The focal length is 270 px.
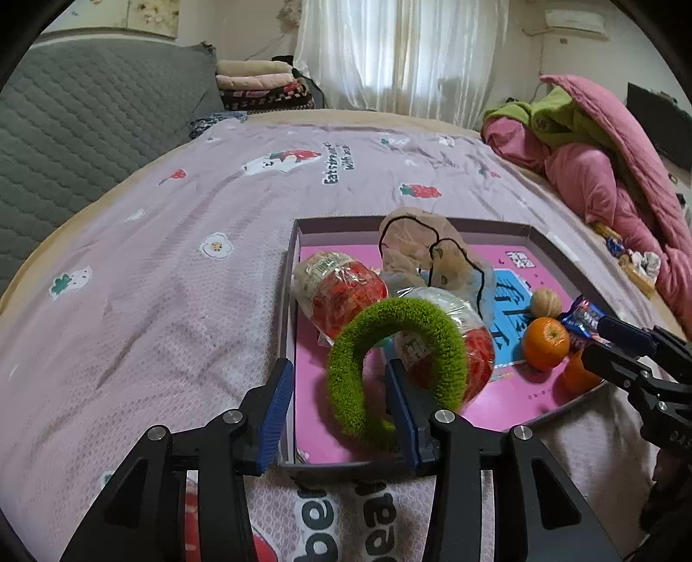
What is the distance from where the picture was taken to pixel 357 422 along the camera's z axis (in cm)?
11.9

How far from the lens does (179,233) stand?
26.3 cm

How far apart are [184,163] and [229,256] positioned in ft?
1.402

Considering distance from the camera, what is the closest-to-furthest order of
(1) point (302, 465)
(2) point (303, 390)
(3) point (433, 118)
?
(1) point (302, 465)
(2) point (303, 390)
(3) point (433, 118)

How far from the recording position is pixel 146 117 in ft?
1.900

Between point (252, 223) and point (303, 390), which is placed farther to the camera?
point (252, 223)

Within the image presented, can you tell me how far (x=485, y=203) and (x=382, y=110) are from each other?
2.442 metres

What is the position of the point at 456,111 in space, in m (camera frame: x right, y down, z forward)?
(1.220, -1.970, 2.156)

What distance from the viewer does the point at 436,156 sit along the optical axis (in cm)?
55.3

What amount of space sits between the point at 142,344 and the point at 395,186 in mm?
400

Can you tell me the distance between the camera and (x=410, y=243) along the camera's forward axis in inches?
7.57

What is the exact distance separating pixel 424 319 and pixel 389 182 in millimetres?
356

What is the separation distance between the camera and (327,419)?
13.6cm

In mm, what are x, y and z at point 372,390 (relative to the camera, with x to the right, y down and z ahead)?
(18, 56, 151)

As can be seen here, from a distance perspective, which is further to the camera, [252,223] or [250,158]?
[250,158]

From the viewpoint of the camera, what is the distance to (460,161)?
0.554 meters

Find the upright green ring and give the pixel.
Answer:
(349, 382)

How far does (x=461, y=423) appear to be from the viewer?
0.230 ft
